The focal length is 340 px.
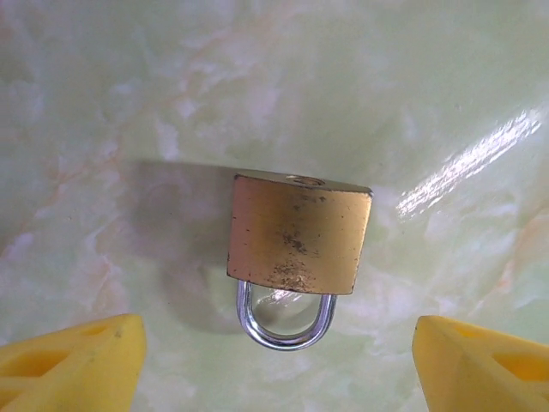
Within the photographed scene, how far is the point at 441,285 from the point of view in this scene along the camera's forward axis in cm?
13.5

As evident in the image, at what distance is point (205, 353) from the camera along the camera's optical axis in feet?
0.50

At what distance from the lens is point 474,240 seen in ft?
0.42

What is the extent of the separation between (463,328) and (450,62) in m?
0.09

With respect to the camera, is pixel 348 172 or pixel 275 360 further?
pixel 275 360

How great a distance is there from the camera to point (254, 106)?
12.1 centimetres

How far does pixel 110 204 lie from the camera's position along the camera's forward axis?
5.36 inches

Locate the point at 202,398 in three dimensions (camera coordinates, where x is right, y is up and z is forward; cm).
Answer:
(-3.5, -9.3, 16.1)

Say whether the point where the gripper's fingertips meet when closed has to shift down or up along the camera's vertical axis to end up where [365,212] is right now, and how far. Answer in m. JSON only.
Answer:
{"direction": "up", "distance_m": 0.028}

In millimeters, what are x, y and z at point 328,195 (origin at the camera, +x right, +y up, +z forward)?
(18, 3, 111)

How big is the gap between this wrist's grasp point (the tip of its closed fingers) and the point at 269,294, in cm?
4.8

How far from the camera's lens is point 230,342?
0.15 m

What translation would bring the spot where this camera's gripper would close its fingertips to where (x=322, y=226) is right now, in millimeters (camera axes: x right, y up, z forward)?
(15, 23, 19)

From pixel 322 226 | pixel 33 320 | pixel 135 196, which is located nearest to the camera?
pixel 322 226

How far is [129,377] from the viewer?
8.6 centimetres

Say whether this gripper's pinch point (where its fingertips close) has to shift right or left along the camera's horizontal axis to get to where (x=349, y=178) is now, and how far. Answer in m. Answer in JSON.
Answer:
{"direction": "right", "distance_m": 0.027}

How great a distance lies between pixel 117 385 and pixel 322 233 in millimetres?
73

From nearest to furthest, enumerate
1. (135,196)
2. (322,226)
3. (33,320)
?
1. (322,226)
2. (135,196)
3. (33,320)

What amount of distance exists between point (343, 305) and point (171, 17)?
12.7 centimetres

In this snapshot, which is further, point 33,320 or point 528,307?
point 33,320

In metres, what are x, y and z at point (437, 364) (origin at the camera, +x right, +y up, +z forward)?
(0.040, -0.039, 0.081)

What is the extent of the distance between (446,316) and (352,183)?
7.0cm

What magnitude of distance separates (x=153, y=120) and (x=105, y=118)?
0.02 m

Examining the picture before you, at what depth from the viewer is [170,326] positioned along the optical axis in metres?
0.15

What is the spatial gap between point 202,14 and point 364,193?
82 mm

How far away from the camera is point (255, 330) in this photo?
0.14 meters
